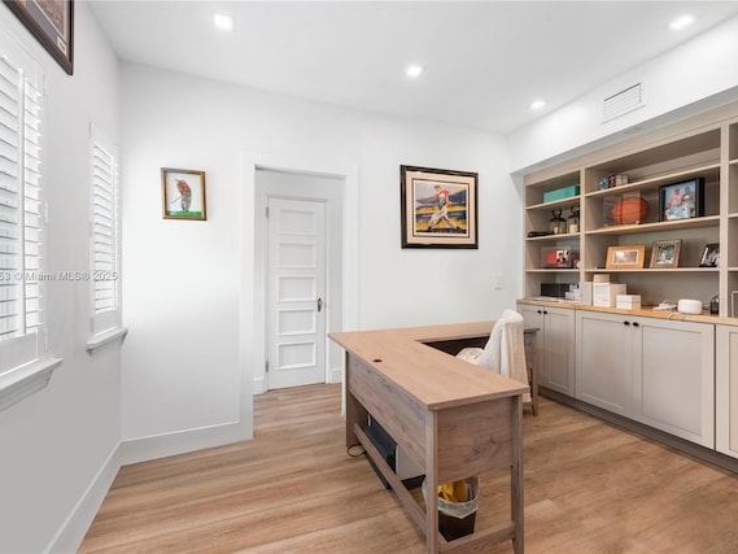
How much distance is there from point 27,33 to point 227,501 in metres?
2.35

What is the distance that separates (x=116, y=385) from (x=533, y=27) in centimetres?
354

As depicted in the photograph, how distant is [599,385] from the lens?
9.76 ft

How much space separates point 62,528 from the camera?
1.49 metres

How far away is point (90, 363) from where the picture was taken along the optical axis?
72.8 inches

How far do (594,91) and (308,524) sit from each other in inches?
148

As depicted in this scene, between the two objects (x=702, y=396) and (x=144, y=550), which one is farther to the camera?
(x=702, y=396)

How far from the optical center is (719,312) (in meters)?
2.34

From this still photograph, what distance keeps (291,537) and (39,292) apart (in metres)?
1.56

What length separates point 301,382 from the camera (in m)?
4.04

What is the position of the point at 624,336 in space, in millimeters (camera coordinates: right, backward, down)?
(2058, -2797, 480)

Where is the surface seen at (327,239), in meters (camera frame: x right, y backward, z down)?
(-0.50, -4.12, -0.45)

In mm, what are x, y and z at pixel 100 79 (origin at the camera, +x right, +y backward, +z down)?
(-1578, -2010, -1159)

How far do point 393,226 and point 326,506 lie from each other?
2.30 meters

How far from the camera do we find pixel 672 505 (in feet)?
6.27

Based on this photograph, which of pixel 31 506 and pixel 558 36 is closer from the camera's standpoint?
pixel 31 506

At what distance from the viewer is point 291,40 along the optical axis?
2222 millimetres

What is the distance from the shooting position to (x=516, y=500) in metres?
1.49

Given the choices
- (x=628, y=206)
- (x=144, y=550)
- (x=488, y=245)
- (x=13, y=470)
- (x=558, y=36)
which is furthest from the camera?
(x=488, y=245)

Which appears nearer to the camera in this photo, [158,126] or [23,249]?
[23,249]

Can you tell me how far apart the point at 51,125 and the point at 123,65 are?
1298 millimetres

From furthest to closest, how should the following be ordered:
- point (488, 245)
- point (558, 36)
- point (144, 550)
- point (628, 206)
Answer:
point (488, 245) > point (628, 206) > point (558, 36) > point (144, 550)

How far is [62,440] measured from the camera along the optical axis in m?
1.53
